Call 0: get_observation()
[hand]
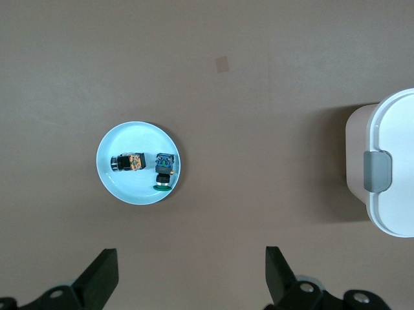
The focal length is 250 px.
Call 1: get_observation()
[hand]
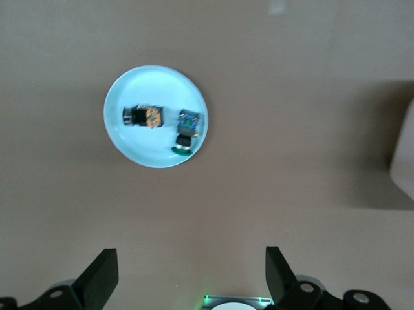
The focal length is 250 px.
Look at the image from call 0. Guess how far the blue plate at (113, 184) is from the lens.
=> Approximately 0.562 m.
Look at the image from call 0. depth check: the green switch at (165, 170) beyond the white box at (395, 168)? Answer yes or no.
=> yes
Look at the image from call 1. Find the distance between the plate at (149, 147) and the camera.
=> 0.480 m.
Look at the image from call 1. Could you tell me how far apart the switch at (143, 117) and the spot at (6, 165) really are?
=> They're about 0.324 m apart.
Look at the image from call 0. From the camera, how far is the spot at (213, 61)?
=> 0.510 m from the camera.
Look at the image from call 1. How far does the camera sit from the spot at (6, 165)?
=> Roughly 0.509 m.
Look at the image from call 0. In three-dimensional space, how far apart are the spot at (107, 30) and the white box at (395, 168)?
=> 0.580 m
